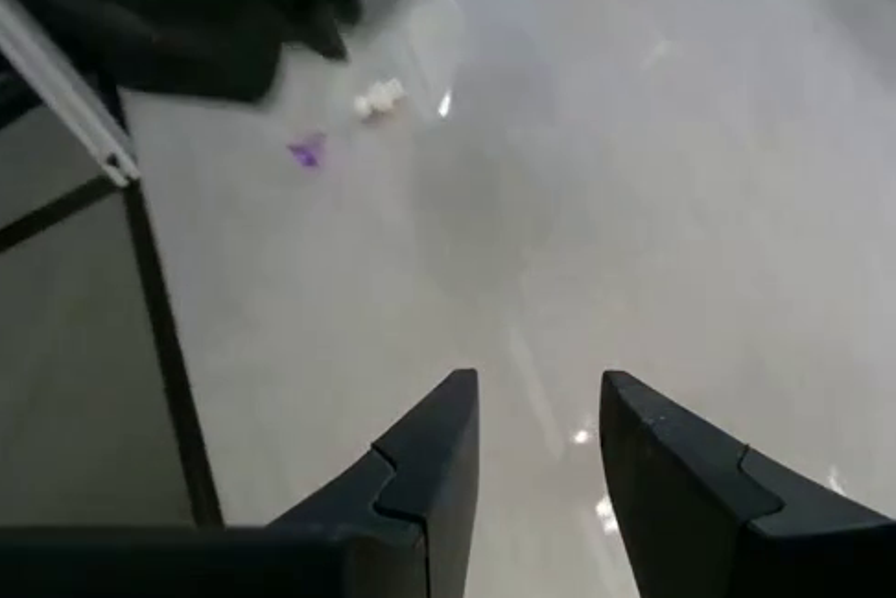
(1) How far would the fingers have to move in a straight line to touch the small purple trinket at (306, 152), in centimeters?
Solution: I'd put it at 32.7 cm.
